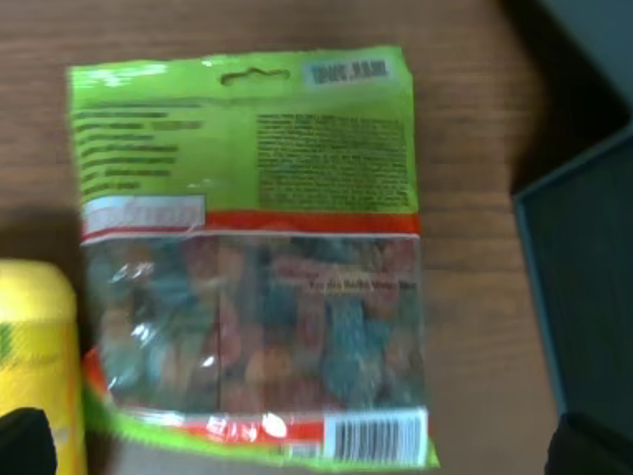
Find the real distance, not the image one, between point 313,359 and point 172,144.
0.097 metres

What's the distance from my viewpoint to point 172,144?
0.205 metres

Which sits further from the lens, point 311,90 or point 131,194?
Point 311,90

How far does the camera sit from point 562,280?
0.212 metres

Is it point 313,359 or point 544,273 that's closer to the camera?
Point 313,359

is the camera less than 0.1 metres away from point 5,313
No

